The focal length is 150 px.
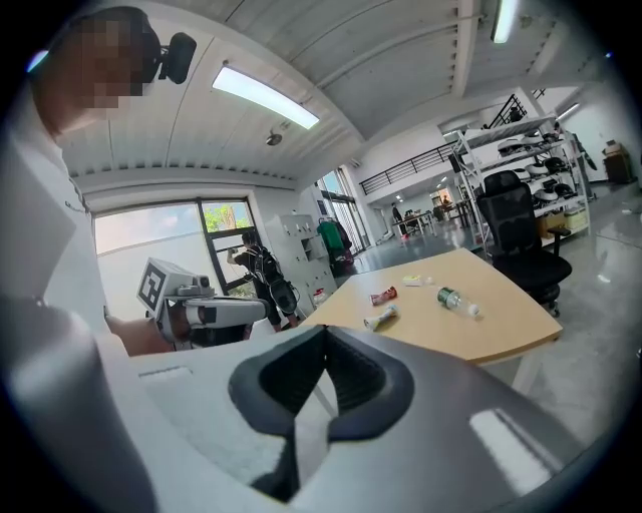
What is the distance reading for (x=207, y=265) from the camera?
194.2cm

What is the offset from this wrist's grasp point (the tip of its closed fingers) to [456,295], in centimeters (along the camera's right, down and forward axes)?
(46.1, 9.4, 31.4)

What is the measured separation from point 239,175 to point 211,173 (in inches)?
19.72

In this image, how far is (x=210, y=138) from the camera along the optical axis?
1.314m

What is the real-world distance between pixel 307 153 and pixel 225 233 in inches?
80.67

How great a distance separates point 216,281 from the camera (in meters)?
1.992

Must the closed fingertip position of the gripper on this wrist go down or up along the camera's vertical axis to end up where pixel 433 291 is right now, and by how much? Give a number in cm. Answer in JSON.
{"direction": "down", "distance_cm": 12.3}

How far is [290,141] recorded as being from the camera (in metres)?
2.037

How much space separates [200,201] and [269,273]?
1.703 meters

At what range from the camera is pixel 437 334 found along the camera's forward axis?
36.7cm

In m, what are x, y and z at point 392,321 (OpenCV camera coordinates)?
(0.258, 0.266, 0.533)

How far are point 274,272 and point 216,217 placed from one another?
4.796 feet

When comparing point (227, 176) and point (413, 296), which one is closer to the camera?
point (413, 296)

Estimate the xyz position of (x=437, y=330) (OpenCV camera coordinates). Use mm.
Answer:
(350, 243, 382)

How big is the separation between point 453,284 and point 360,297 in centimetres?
50.6

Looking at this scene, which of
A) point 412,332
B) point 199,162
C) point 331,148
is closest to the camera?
point 412,332

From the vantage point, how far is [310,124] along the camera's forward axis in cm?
142.8

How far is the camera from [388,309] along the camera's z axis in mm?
540

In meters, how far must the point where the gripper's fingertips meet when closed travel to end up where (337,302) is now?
0.886

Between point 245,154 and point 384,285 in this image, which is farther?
point 245,154

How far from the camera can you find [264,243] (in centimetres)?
268.1

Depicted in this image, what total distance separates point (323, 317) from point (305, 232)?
2.079 m

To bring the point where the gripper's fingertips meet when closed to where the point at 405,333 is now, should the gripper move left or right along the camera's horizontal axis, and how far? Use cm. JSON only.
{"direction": "right", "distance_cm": 27.3}

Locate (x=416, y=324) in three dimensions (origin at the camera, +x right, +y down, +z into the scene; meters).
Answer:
(0.317, 0.251, 0.457)

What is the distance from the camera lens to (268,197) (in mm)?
2793

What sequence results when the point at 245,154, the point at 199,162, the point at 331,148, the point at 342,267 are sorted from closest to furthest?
the point at 199,162, the point at 245,154, the point at 331,148, the point at 342,267

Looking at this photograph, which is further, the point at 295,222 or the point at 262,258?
the point at 295,222
